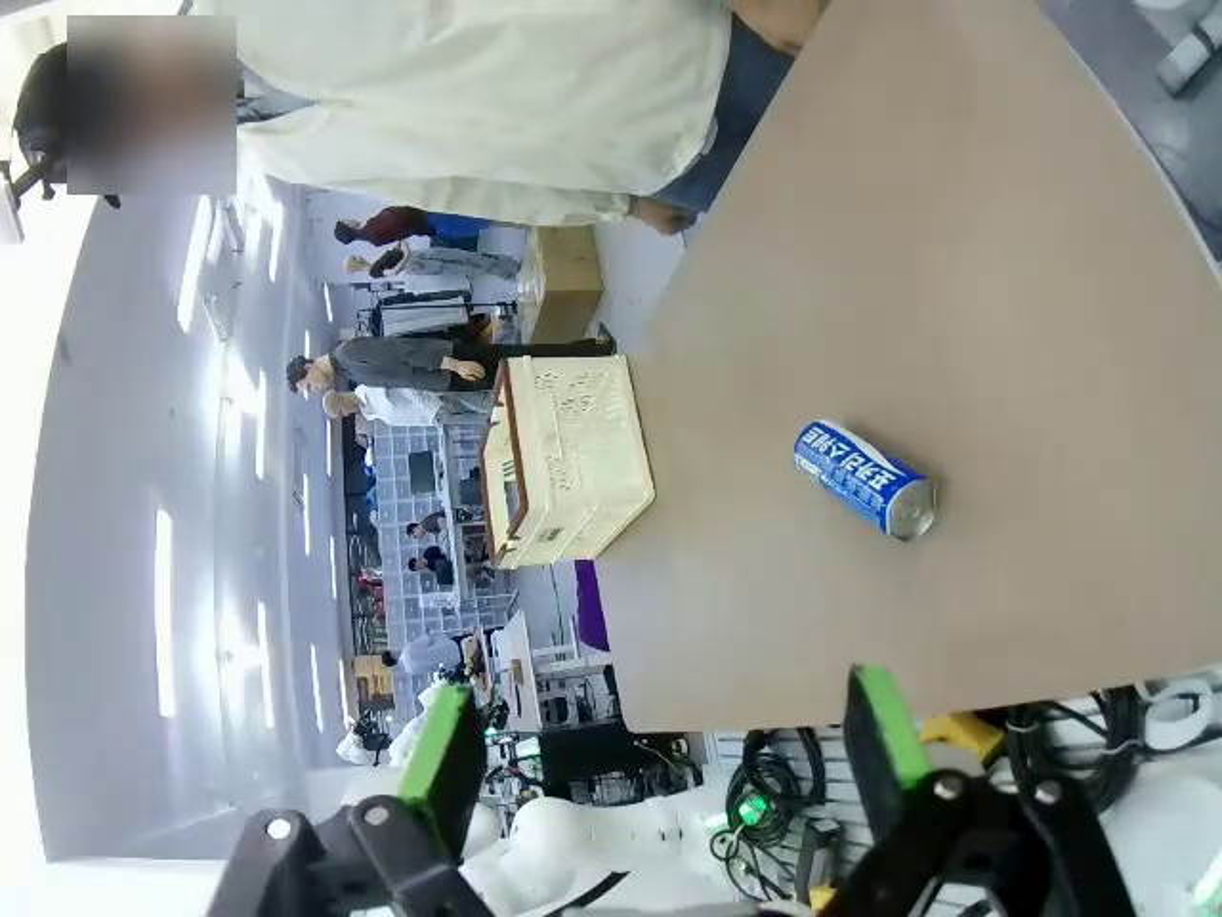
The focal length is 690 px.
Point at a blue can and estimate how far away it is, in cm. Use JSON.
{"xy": [892, 495], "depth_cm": 40.1}
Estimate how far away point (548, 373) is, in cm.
97.1
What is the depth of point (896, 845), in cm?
8.0
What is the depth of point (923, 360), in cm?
41.6
